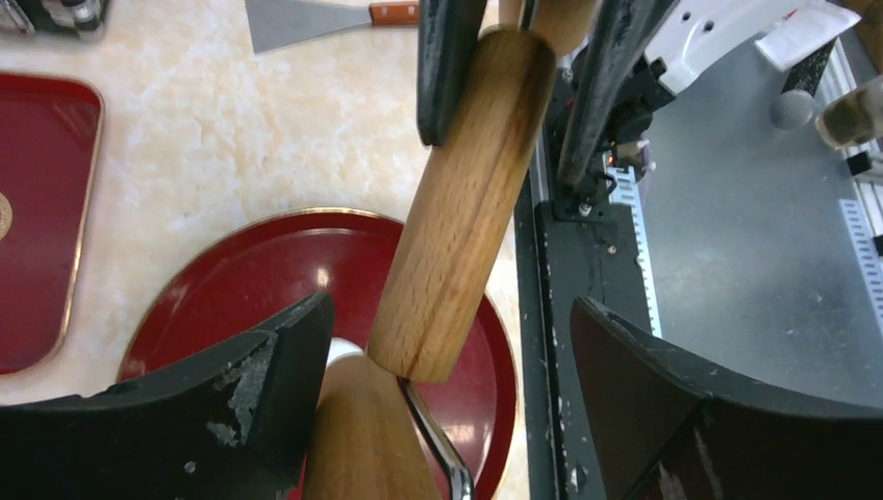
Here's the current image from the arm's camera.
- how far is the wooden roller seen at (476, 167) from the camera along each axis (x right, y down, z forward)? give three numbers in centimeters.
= (0.6, -1.9, 10.2)
